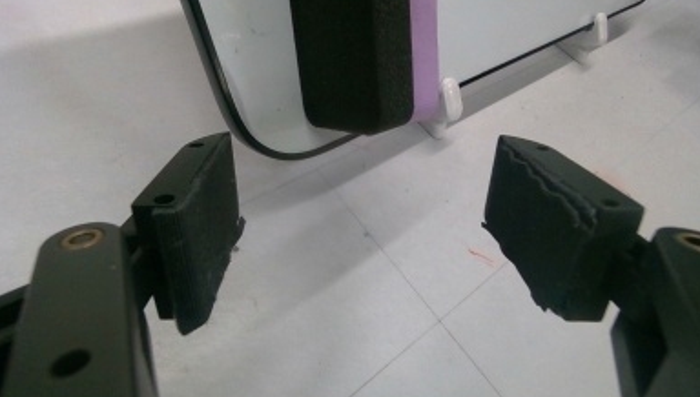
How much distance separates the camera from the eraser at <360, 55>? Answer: Roughly 13.0 cm.
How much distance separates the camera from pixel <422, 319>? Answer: Roughly 16.8 cm.
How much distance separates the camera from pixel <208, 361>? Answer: Roughly 14.0 cm.
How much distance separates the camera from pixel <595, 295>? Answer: Roughly 8.4 cm.
